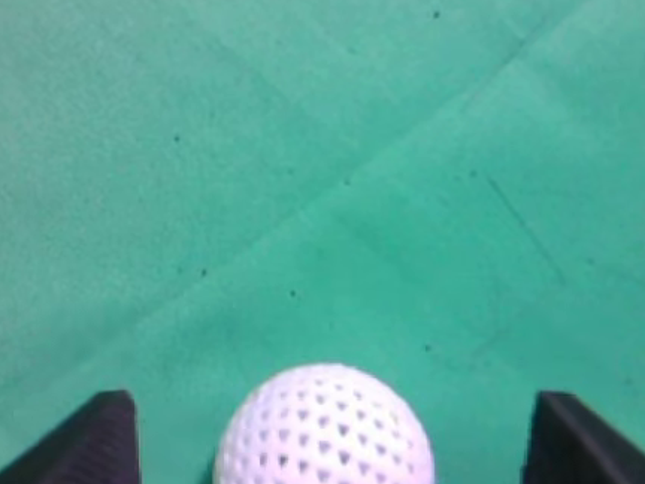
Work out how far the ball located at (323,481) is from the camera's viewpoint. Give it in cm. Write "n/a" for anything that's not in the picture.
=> Its depth is about 11.8 cm.
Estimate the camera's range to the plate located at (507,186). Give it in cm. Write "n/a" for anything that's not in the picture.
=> n/a
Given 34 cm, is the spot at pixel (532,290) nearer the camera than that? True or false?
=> true
